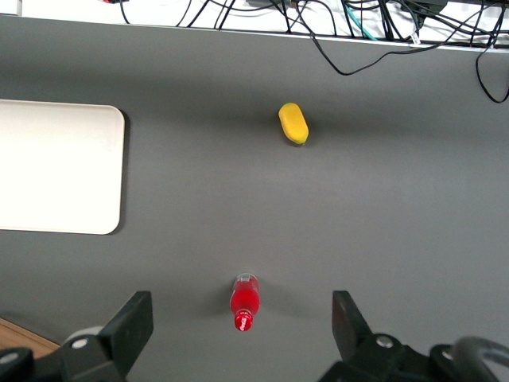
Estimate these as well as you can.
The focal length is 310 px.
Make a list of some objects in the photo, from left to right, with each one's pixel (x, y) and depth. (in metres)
- white tray: [61, 164]; 0.636 m
- red bottle: [245, 299]; 0.517 m
- yellow object: [293, 124]; 0.604 m

